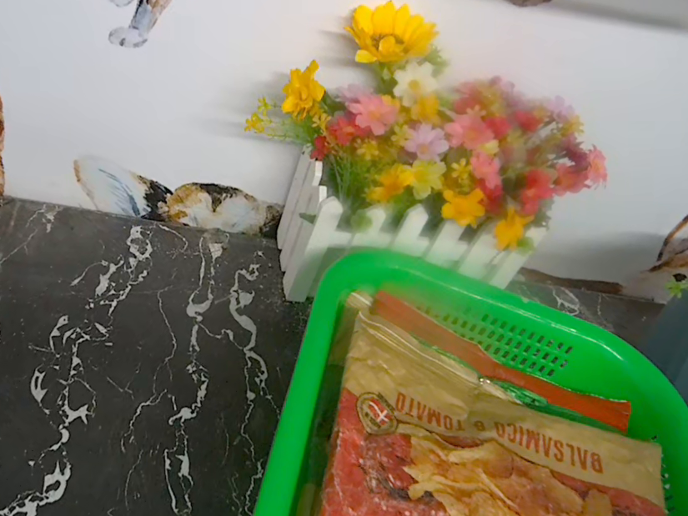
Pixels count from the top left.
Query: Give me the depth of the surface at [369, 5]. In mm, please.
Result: 470
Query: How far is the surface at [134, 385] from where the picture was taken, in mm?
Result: 420
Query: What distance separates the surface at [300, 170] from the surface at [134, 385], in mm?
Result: 236
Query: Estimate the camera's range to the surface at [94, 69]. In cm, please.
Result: 46.4
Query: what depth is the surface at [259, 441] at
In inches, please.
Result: 16.9
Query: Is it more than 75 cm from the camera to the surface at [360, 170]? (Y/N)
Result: N
